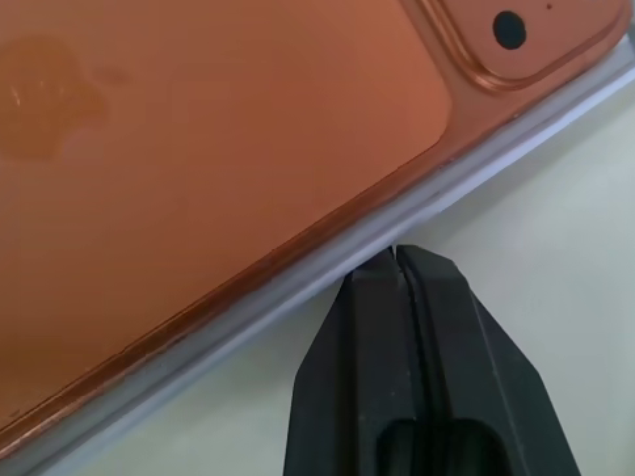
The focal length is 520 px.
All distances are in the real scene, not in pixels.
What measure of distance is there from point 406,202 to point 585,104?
43mm

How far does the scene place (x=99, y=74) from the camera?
0.269 feet

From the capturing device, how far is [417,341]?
69 mm

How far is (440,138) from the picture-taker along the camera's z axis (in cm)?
8.9

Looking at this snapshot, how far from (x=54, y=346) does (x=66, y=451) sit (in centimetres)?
1.7

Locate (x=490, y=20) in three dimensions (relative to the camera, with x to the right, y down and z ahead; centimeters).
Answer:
(3.0, -3.8, 8.8)

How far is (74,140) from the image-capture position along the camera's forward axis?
0.08m

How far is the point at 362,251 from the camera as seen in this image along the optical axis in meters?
0.09

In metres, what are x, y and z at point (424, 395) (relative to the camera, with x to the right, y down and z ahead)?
(0.013, 0.019, 0.062)

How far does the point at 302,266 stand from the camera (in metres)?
0.09

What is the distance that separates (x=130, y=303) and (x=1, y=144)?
0.03 meters

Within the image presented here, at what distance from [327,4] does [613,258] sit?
0.268ft

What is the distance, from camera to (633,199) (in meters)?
0.11

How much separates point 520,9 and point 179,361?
0.08 m

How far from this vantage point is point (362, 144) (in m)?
0.09

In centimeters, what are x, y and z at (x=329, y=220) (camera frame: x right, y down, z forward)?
(0.2, -0.3, 8.7)

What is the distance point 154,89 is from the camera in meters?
0.08
